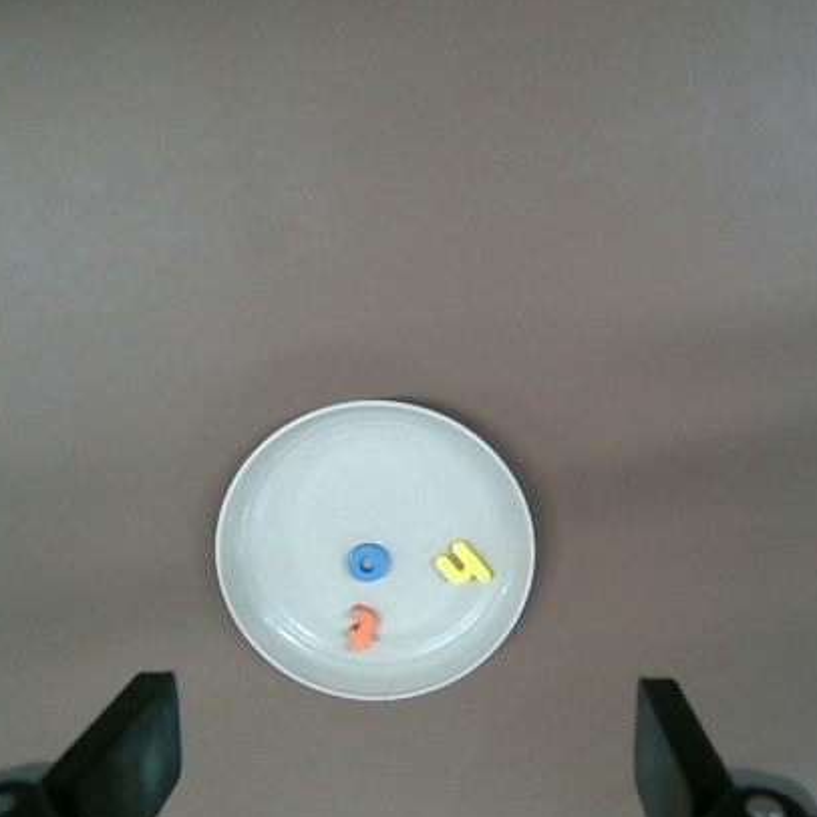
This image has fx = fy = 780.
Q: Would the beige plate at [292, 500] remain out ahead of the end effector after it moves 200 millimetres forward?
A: yes
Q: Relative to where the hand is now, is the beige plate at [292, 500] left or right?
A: left
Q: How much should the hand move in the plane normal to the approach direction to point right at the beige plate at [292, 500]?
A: left: 96 millimetres, down: 35 millimetres
